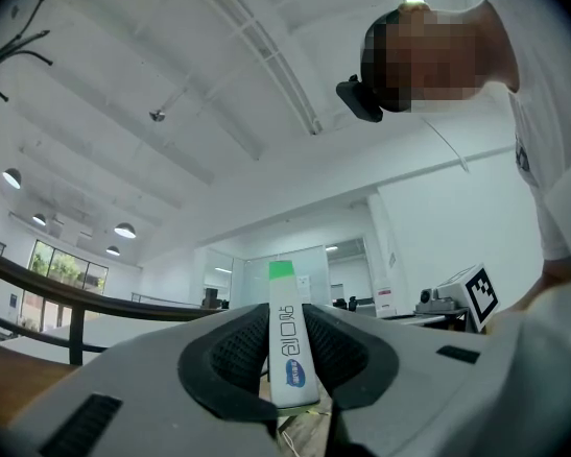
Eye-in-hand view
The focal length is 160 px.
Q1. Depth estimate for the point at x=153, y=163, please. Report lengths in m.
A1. 3.08

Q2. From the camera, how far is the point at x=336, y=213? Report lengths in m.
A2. 4.45

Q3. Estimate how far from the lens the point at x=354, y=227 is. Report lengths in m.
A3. 4.03

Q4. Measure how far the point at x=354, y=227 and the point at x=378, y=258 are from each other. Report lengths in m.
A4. 1.02

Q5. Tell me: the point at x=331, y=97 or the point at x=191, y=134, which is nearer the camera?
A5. point at x=331, y=97

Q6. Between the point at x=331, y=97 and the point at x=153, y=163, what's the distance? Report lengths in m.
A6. 4.17

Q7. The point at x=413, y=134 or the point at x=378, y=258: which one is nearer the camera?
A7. point at x=413, y=134

